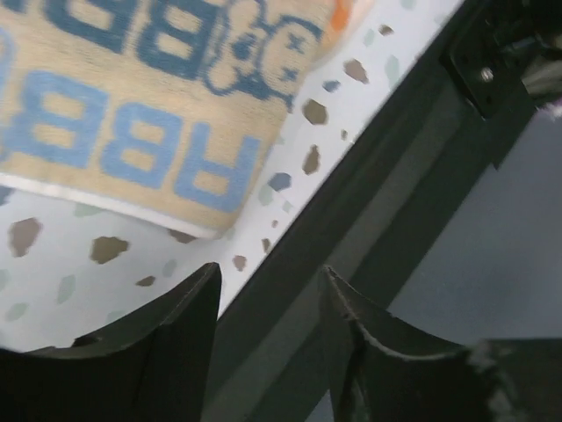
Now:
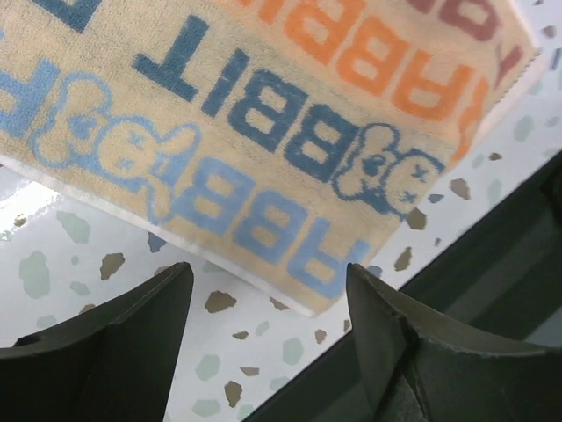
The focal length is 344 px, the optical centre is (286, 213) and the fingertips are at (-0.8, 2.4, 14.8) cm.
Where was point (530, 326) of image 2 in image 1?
[448, 212]
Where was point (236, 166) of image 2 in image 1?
[77, 77]
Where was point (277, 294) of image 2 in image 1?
[174, 224]
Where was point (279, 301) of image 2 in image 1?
[179, 231]
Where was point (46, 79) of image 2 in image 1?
out of view
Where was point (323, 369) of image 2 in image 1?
[253, 297]
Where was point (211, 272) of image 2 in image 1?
[87, 215]
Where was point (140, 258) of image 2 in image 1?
out of view
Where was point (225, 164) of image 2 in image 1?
[61, 77]
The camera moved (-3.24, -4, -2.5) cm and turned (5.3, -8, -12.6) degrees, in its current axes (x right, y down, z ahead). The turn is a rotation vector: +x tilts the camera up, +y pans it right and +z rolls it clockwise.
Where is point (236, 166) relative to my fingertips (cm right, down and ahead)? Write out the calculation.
In image 1: (77, 77)
Lens distortion: small
Without the rotation = (77, 77) rotated by (-5.3, 8, 12.6) degrees = (171, 87)
Disparity in y = 87 − 166 = -79 px
Pixels from centre = 87 − 213 = -126 px
Depth = (focal length × move down − pixels from centre × move ahead) / disparity = (344 × (-4) − (-126) × (-2.5)) / (-79) = (-1376 − 315) / (-79) = -1691 / (-79) = 21.4 cm
Right of the camera = (x − centre x) × depth / focal length = (236 − 286) × 21.4 / 344 = -3.1 cm
Down from the camera = (y − centre y) × depth / focal length = (166 − 213) × 21.4 / 344 = -2.9 cm
Offset = (right, down, depth) − fingertips = (-3.1, -2.9, 21.4) − (-0.8, 2.4, 14.8) = (-2.3, -5.3, 6.6) cm
Would the fingertips close on that exact spot? no
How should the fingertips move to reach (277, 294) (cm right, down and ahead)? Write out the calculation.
In image 1: (174, 224)
Lens distortion: small
Without the rotation = (174, 224) rotated by (-5.3, 8, 12.6) degrees = (221, 236)
Disparity in y = 236 − 294 = -58 px
Pixels from centre = 236 − 213 = 23 px
Depth = (focal length × move down − pixels from centre × move ahead) / disparity = (344 × (-4) − 23 × (-2.5)) / (-58) = (-1376 − (-57.5)) / (-58) = -1318.5 / (-58) = 22.7 cm
Right of the camera = (x − centre x) × depth / focal length = (277 − 286) × 22.7 / 344 = -0.6 cm
Down from the camera = (y − centre y) × depth / focal length = (294 − 213) × 22.7 / 344 = 5.3 cm
Offset = (right, down, depth) − fingertips = (-0.6, 5.3, 22.7) − (-0.8, 2.4, 14.8) = (0.2, 2.9, 7.9) cm
Would the fingertips close on that exact spot? no
